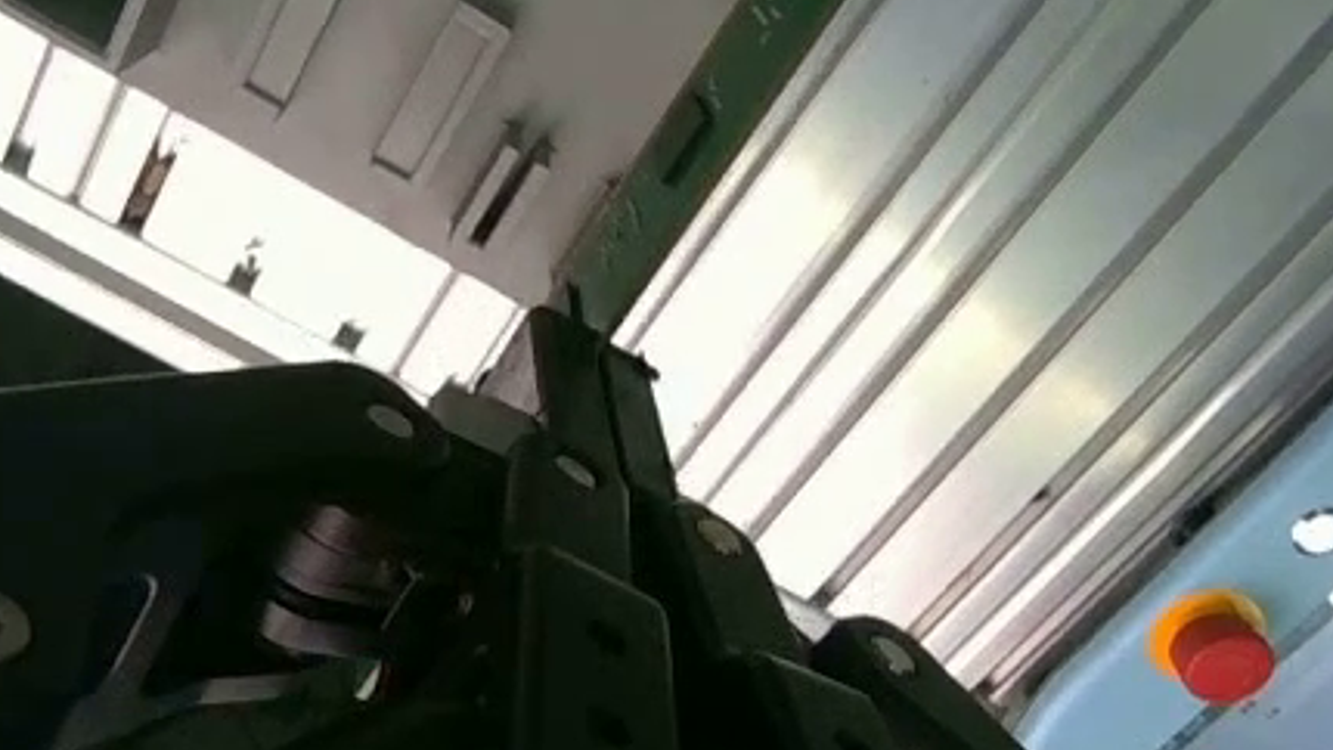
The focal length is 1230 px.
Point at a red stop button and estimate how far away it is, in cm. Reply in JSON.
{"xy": [1219, 655], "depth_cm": 39.6}
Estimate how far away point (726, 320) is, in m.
0.406
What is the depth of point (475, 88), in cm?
35.5
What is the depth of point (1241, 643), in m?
0.394
